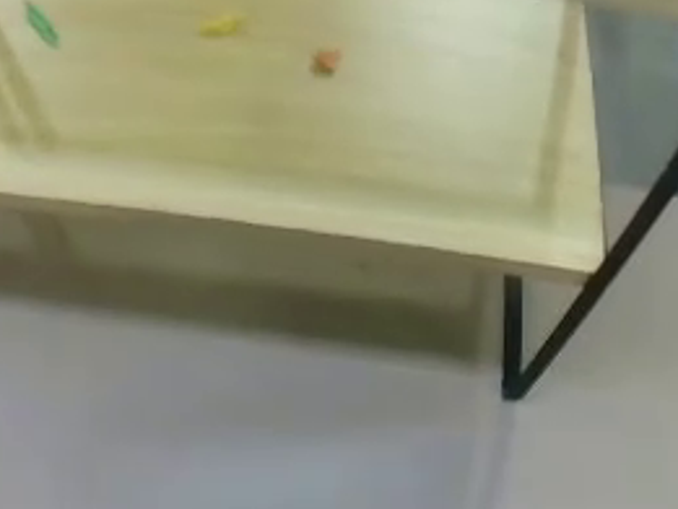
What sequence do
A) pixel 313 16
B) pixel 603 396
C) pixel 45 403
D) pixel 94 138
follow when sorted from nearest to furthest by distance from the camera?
1. pixel 94 138
2. pixel 313 16
3. pixel 45 403
4. pixel 603 396

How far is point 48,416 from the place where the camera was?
539mm

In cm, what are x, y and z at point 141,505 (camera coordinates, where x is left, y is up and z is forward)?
(11.3, -14.5, 52.0)

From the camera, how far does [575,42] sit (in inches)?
20.14

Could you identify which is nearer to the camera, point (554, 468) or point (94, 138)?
point (94, 138)

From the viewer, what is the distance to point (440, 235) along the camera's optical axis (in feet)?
1.44

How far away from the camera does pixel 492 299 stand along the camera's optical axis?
608 millimetres

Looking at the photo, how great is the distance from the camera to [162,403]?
1.806 ft

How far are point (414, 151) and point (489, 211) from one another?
0.05 metres

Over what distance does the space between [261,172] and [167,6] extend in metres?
0.12

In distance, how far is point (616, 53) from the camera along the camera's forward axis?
1760mm

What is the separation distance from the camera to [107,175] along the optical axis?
43.7 centimetres

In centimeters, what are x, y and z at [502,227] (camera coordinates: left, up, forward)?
(-7.8, 1.3, 44.4)

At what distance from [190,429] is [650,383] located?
29.8 cm

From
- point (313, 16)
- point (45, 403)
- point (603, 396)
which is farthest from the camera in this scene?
point (603, 396)

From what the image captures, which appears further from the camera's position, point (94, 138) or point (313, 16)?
point (313, 16)

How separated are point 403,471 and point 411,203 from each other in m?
0.18

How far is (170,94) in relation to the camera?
463 millimetres

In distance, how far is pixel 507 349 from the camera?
0.59 metres

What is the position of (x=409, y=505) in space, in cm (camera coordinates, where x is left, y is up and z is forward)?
(-4.3, -14.6, 53.8)

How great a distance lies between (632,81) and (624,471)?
132.2cm

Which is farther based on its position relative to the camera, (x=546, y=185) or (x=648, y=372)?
(x=648, y=372)

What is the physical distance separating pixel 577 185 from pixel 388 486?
21.0 centimetres
